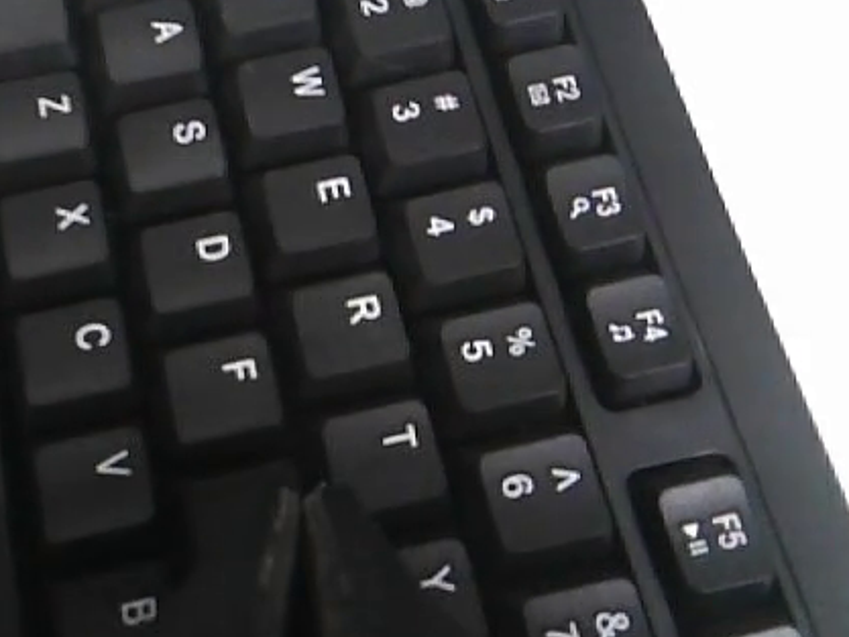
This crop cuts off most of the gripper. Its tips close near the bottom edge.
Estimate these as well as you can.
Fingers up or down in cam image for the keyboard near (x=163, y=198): up
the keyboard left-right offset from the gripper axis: left: 0.02 metres
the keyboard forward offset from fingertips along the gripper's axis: 0.04 metres
